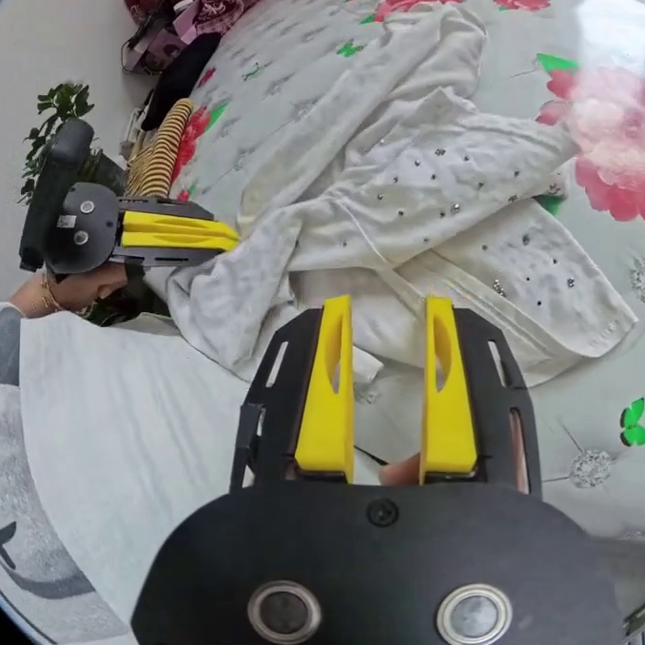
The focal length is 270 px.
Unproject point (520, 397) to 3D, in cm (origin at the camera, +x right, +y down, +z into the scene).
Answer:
(5.7, 2.3, 6.3)

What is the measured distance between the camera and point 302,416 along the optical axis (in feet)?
0.24

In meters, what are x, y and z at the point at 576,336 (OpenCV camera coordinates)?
(0.153, 0.011, 0.114)

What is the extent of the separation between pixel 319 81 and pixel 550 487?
460 mm

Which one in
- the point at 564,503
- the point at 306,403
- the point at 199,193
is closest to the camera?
the point at 306,403

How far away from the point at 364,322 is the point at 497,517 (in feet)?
0.50

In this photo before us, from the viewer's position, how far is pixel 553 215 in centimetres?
12.3

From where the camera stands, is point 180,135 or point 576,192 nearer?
point 576,192

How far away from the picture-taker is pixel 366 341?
18.3cm

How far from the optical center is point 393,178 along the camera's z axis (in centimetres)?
15.6

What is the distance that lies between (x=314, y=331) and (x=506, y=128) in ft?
0.59

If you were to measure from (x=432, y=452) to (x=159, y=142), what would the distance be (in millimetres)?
663

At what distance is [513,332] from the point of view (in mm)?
137

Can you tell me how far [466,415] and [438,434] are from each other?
0.034 feet

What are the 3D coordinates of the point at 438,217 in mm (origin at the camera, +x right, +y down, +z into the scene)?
(70, -65, 146)

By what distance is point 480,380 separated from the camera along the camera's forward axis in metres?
0.07

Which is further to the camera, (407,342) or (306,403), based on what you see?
(407,342)

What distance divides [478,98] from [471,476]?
0.26m

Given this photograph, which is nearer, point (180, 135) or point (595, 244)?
point (595, 244)

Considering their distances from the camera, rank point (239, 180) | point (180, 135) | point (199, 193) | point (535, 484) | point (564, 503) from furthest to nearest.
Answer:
point (180, 135) > point (199, 193) > point (239, 180) > point (564, 503) > point (535, 484)

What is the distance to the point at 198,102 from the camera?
1.529ft

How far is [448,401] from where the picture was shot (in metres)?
0.07

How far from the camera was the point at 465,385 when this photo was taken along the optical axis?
0.07 m
